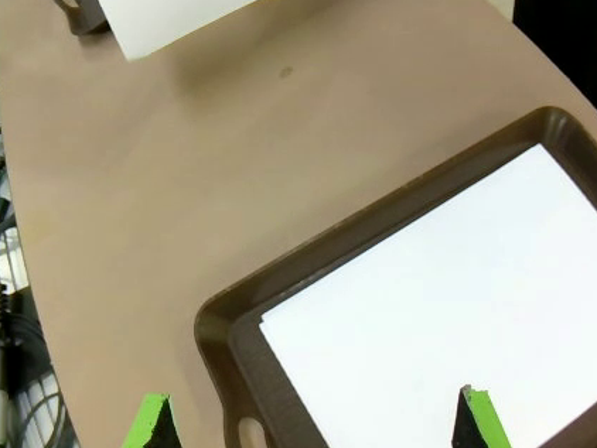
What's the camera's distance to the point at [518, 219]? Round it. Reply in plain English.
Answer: The camera is separated from the point at [518, 219] by 0.41 m.
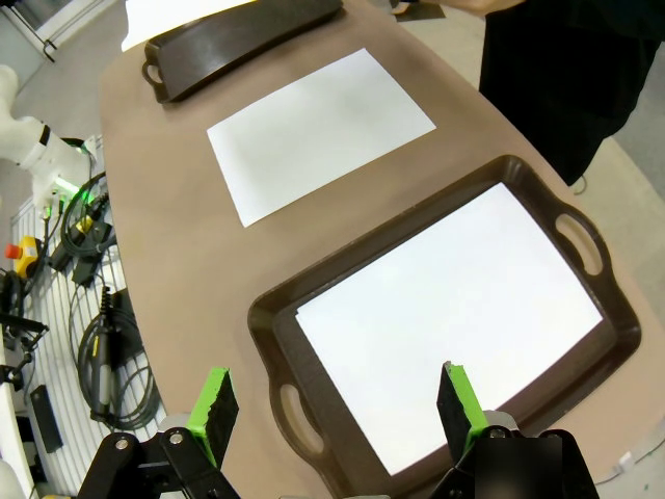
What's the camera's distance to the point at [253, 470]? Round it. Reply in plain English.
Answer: The camera is separated from the point at [253, 470] by 0.39 m.
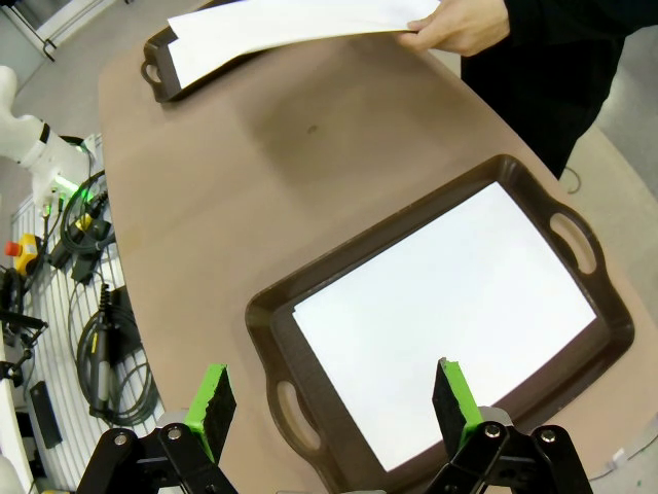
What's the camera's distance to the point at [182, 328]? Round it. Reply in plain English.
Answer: The camera is separated from the point at [182, 328] by 0.46 m.
